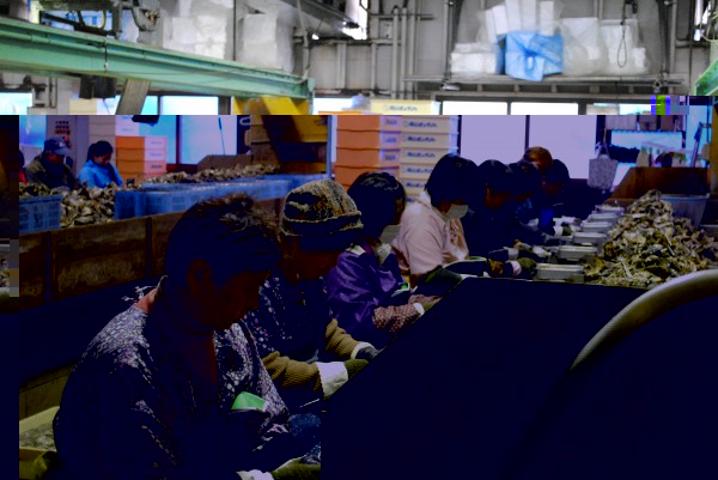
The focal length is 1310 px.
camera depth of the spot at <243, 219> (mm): 4042
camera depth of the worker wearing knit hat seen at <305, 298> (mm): 4216
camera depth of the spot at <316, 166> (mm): 4243
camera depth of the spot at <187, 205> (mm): 4111
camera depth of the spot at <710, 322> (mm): 3890
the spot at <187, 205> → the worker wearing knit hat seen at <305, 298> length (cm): 48.4
